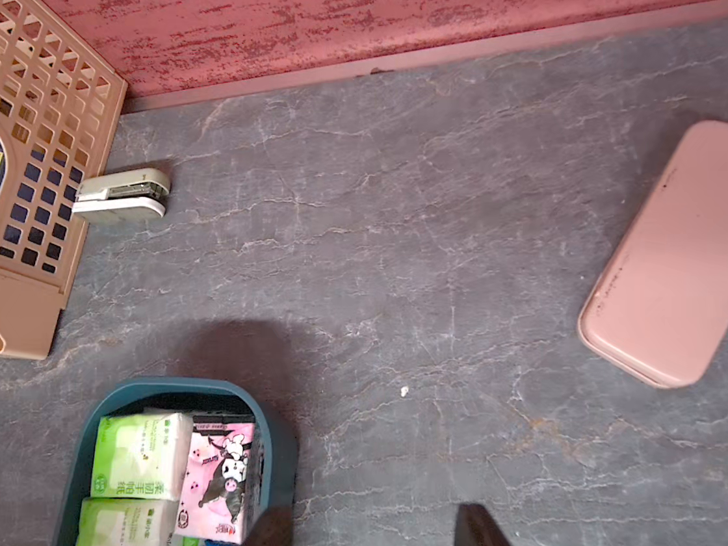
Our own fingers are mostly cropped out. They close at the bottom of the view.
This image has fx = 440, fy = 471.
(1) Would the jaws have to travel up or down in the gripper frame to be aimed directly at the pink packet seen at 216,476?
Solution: Shift down.
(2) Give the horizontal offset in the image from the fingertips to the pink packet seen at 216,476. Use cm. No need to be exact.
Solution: Should be 10 cm left.
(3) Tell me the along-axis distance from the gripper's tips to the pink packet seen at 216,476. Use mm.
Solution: Roughly 141 mm ahead of the tips.
